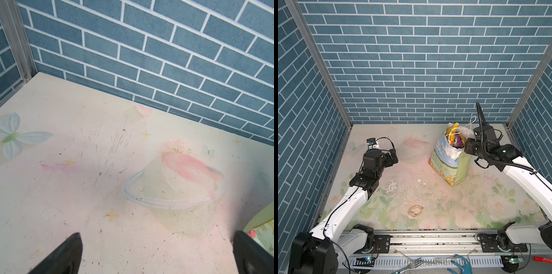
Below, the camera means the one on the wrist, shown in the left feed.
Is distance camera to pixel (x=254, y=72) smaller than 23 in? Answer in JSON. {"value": true}
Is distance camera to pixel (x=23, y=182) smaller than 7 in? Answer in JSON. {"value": false}
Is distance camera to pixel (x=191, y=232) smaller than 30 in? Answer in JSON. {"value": true}
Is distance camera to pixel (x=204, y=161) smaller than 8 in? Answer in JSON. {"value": false}
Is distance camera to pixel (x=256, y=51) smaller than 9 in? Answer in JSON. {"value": false}
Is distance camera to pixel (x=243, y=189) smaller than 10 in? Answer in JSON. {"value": false}
